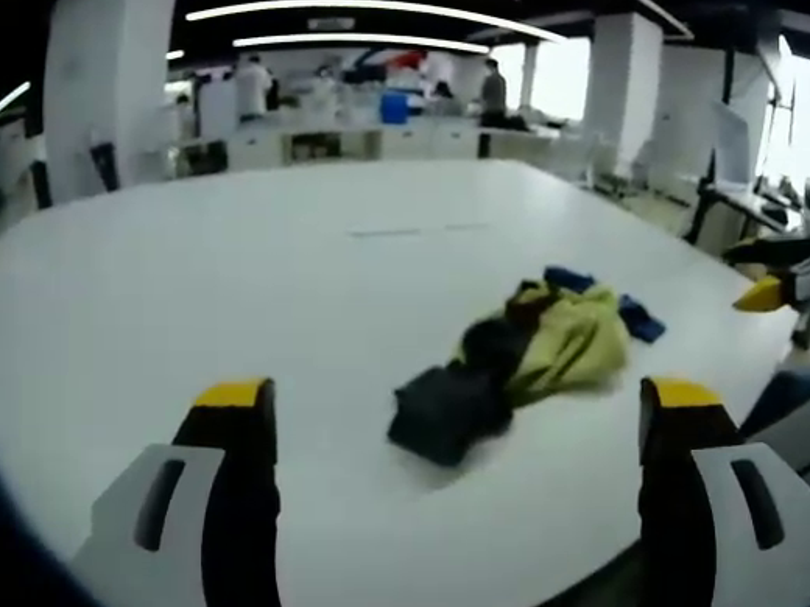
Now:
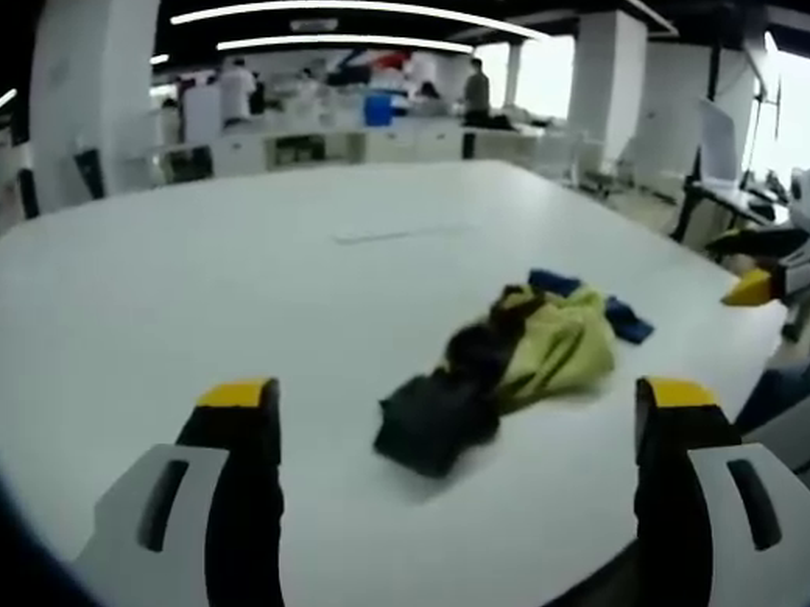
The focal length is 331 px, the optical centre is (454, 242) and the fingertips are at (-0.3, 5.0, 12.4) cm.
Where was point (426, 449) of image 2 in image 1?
[438, 439]
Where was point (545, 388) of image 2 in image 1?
[559, 382]
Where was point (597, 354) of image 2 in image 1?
[610, 350]
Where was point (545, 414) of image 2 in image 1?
[558, 408]
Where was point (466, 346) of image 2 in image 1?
[481, 339]
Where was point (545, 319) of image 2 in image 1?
[560, 315]
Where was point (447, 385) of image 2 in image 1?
[462, 376]
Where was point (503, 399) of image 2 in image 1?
[517, 391]
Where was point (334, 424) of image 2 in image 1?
[347, 413]
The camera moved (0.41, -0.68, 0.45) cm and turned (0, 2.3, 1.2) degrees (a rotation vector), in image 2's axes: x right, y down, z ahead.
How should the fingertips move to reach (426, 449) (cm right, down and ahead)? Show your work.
Same point in image 1: (438, 439)
Lens distortion: too large to triangulate
Depth: about 19.6 cm
Right of the camera: about -2.0 cm
Down from the camera: about 14.2 cm
Offset = (right, down, depth) - fingertips = (-2.0, 14.2, 19.6) - (-0.3, 5.0, 12.4) = (-1.7, 9.2, 7.2) cm
Between the fingers? no
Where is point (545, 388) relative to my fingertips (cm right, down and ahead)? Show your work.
Same point in image 1: (559, 382)
Lens distortion: large, but it mostly cancels out here
Corrected for the turn = (559, 382) rotated by (0, -2.3, -1.2) degrees = (547, 378)
Shift in y = 378 - 388 = -10 px
Pixels from centre = 378 - 242 = 136 px
Depth = (focal length * move down - pixels from centre * move ahead) / shift = (331 * (-0.68) - 136 * 0.45) / (-10) = (-225.08 - 61.2) / (-10) = -286.28 / (-10) = 28.6 cm
Right of the camera: about 8.7 cm
Down from the camera: about 13.9 cm
Offset = (right, down, depth) - fingertips = (8.7, 13.9, 28.6) - (-0.3, 5.0, 12.4) = (9.0, 8.9, 16.2) cm
Between the fingers? no
